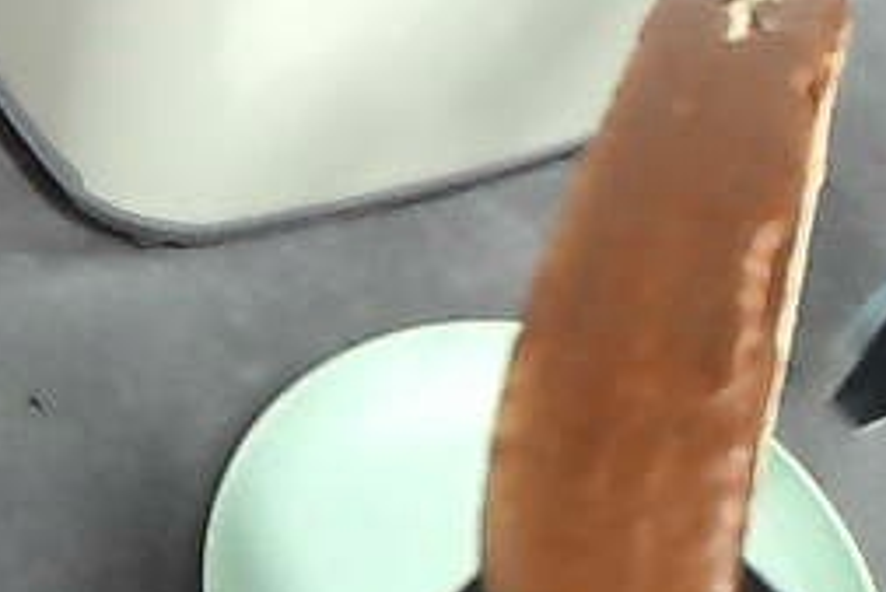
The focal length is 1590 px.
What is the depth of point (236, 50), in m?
0.457
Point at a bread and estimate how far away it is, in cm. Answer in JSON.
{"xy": [653, 338], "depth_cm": 9.7}
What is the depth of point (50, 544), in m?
0.433
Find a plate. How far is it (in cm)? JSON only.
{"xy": [344, 527], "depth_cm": 46.3}
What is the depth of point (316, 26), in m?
0.464
